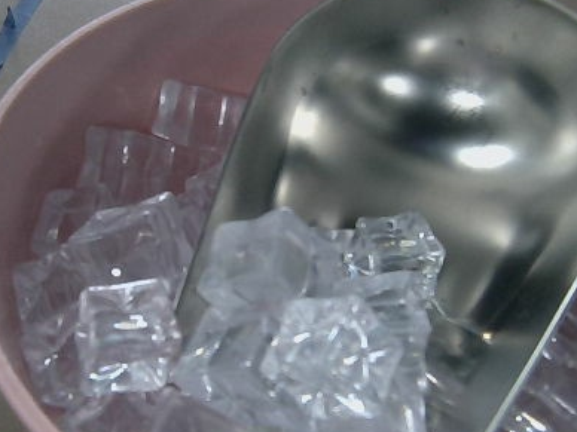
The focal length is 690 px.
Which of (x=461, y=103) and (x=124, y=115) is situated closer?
(x=461, y=103)

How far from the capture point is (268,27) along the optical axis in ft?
0.817

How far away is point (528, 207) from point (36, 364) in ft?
0.447

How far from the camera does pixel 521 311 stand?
0.623 ft

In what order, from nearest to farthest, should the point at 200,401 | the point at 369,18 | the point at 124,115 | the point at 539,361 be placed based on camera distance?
the point at 200,401, the point at 539,361, the point at 369,18, the point at 124,115

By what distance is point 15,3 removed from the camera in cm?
34.6

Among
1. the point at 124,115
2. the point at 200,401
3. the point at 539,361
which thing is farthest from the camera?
the point at 124,115

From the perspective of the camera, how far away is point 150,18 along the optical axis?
0.232m

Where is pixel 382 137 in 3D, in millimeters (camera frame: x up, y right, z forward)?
(21, 25, 189)

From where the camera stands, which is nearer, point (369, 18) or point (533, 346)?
point (533, 346)

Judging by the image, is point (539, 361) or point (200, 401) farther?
point (539, 361)

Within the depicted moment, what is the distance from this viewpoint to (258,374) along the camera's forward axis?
6.13 inches

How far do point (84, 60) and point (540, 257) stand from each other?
149 mm

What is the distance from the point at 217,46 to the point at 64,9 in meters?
0.140

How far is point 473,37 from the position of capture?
205 millimetres

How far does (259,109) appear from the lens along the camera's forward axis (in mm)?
201

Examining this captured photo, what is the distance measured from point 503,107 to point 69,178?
0.128 metres

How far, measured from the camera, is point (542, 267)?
19.2 cm

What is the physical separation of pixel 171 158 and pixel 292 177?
0.178ft

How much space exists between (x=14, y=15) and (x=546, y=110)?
0.853 feet

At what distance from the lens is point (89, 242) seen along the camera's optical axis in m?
0.181

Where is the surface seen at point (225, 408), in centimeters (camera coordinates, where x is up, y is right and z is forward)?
(-4.3, -1.4, 15.2)

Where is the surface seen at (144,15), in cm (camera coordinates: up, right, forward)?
(6.7, -4.8, 23.0)
